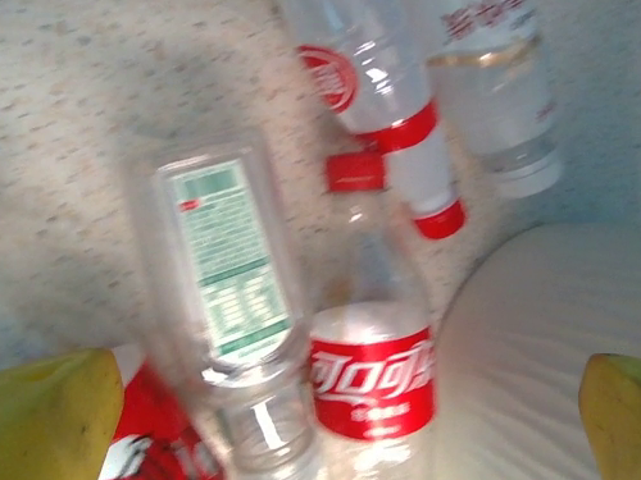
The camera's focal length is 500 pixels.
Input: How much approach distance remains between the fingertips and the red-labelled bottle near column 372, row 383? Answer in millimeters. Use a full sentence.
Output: The along-axis distance from the fingertips to the red-labelled bottle near column 372, row 383 works out to 89 millimeters.
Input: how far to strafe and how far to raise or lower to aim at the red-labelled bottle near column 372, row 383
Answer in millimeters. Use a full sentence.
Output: Aiming the tool tip at the red-labelled bottle near column 372, row 383 without moving forward requires 10 millimeters right and 98 millimeters down.
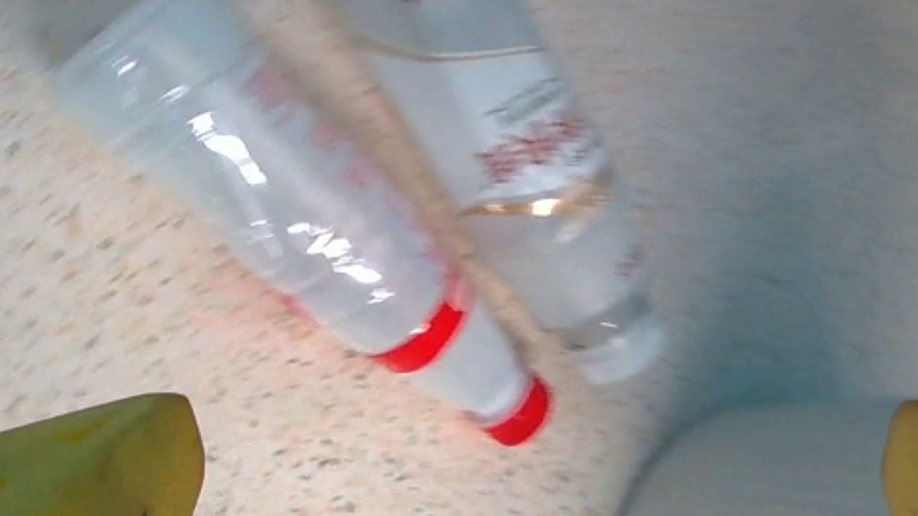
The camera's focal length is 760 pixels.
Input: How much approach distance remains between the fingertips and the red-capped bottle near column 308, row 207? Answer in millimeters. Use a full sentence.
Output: The along-axis distance from the fingertips to the red-capped bottle near column 308, row 207 works out to 128 millimeters.
